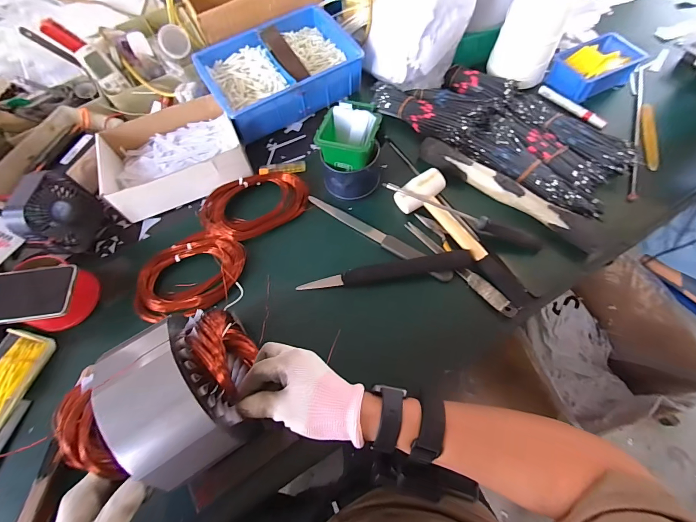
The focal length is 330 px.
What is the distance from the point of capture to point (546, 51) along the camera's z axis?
63.3 cm

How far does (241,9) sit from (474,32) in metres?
0.48

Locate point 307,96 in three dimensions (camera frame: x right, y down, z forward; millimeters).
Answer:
(-80, -325, 660)

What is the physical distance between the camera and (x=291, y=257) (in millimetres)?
558

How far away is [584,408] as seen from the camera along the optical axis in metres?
0.86

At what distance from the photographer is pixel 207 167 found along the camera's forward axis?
22.86 inches

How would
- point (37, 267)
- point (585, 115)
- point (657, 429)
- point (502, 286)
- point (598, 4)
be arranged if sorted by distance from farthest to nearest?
point (657, 429) > point (598, 4) > point (585, 115) > point (37, 267) > point (502, 286)

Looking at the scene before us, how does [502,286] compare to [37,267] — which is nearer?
[502,286]

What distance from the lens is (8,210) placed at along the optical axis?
51.4cm

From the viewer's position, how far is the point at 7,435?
0.46 m

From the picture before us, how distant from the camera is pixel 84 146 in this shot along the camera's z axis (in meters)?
0.66

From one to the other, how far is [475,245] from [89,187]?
68.8cm

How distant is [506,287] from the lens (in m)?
0.49

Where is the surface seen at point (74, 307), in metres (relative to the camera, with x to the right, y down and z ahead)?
(-0.450, 0.077, 0.550)

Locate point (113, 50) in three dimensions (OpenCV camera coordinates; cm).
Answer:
(-47.0, -42.1, 66.9)

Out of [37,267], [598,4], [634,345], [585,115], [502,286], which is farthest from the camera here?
[634,345]

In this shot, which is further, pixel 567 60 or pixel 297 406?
pixel 567 60

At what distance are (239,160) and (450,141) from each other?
0.38 m

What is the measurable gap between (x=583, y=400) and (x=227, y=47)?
1203mm

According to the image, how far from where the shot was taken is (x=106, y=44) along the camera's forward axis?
66.5 centimetres

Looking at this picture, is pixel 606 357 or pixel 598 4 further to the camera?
pixel 606 357

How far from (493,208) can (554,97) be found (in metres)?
0.29

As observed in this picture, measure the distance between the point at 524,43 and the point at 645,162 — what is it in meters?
0.31
